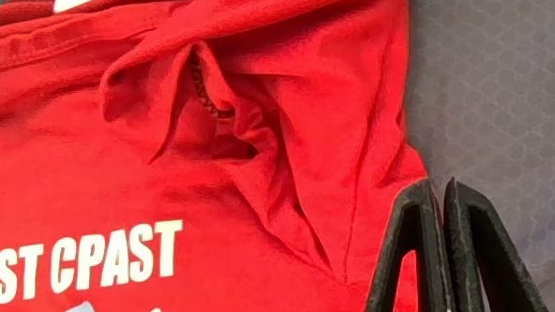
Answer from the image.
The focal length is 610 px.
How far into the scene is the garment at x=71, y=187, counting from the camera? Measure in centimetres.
Estimated at 30.1 centimetres.
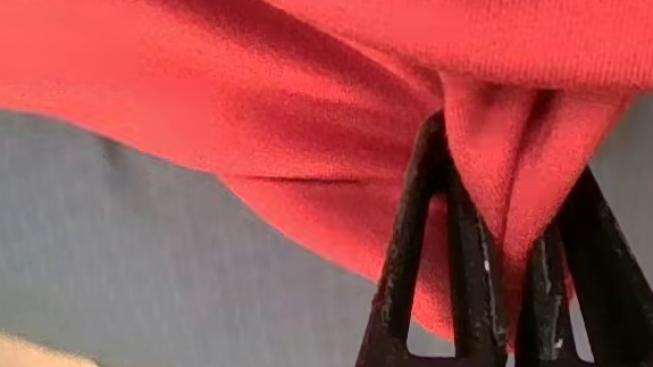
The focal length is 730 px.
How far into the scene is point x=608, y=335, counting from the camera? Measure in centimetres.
Estimated at 8.8 centimetres.
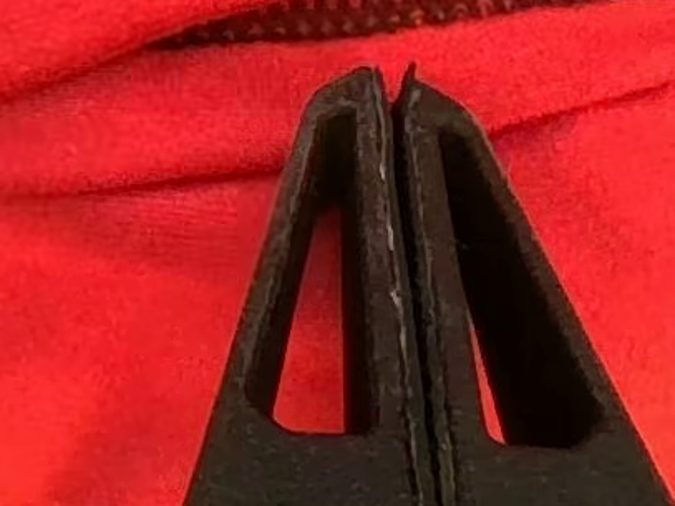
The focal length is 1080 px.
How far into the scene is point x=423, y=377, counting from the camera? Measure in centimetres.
Estimated at 9.2 centimetres.
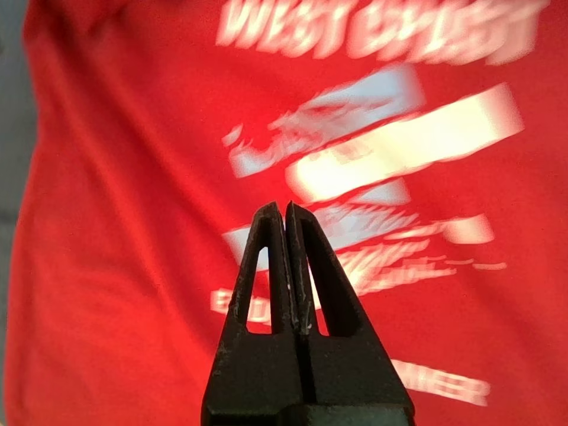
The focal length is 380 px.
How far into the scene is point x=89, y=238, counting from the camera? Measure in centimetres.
Estimated at 24.9 centimetres.
